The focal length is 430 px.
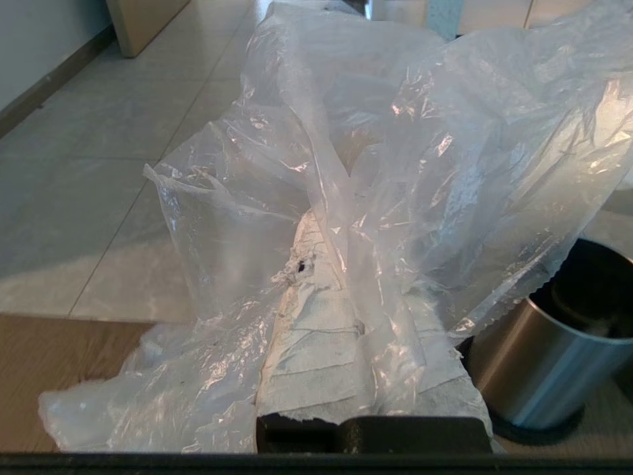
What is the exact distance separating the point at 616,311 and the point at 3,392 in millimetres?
1063

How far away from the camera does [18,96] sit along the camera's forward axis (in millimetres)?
1515

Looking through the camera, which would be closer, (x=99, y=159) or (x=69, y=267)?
(x=69, y=267)

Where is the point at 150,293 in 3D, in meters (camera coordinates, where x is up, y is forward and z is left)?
(-0.124, 0.945, 0.372)

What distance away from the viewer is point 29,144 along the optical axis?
1406mm

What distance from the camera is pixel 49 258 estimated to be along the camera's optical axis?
3.344ft

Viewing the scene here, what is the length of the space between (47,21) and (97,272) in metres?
1.263

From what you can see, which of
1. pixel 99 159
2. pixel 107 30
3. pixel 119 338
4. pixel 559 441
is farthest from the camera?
pixel 107 30

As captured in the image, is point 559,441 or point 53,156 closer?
point 559,441

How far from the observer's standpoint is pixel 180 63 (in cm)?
191.7

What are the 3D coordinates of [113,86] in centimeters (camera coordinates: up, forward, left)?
(61.5, 173.0, 83.1)

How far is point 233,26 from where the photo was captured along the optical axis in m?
2.284

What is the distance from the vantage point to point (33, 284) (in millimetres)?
962

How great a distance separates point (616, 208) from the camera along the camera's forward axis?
118.8 cm

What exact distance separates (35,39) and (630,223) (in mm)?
2082

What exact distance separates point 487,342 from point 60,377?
0.772 meters

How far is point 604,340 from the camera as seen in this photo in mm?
551

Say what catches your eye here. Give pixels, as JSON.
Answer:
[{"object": "trash bag", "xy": [414, 164]}]
